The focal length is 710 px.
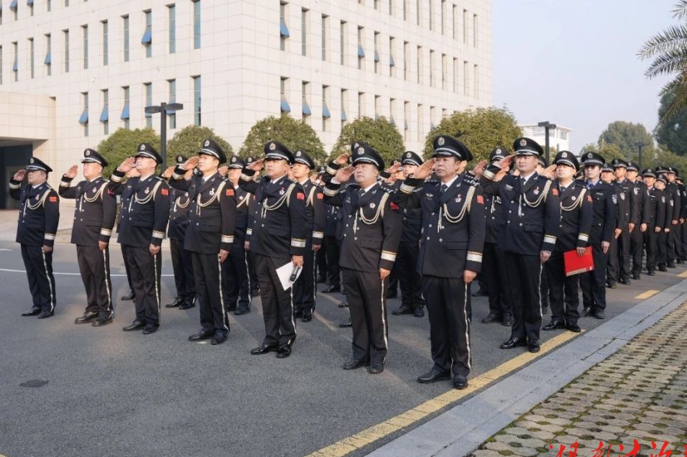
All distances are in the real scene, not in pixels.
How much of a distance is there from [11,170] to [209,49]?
68.1 ft

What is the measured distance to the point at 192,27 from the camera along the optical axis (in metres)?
39.1

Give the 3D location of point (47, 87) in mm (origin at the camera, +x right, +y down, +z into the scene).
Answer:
(-19558, -9339, 46520)

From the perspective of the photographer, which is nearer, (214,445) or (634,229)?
(214,445)

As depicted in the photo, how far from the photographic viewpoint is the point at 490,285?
31.1ft

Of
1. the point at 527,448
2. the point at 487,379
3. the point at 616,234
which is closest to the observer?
the point at 527,448

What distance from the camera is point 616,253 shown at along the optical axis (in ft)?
41.0

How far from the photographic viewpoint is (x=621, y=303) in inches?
421

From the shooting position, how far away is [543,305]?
10204 mm

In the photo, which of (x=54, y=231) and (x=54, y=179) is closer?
(x=54, y=231)

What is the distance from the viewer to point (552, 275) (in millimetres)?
8793

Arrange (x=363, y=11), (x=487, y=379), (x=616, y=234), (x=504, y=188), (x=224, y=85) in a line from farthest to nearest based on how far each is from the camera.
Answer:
(x=363, y=11)
(x=224, y=85)
(x=616, y=234)
(x=504, y=188)
(x=487, y=379)

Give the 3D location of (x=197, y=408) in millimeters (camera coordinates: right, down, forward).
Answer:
(-1105, 1366, 5356)

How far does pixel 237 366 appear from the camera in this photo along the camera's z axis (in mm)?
6702

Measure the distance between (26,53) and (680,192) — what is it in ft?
146

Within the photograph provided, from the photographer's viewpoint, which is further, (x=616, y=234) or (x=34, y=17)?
(x=34, y=17)

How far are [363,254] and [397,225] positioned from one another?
42cm

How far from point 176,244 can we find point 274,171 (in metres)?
3.50

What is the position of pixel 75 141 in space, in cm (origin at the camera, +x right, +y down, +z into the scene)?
(-1729, -558, 4534)

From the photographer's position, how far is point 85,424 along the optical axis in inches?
196

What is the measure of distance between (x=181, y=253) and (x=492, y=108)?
2950cm

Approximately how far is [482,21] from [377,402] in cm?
5812

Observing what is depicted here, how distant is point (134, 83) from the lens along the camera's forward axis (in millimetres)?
41532
